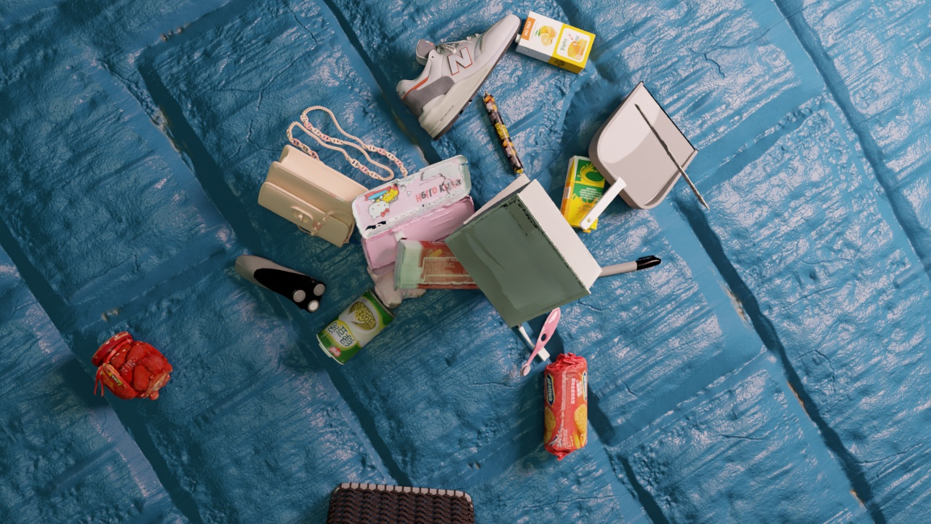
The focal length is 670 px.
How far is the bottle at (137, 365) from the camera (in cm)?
107.1
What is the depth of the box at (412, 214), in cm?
106.9
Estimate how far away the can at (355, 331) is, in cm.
110.5
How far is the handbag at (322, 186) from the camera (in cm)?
110.3
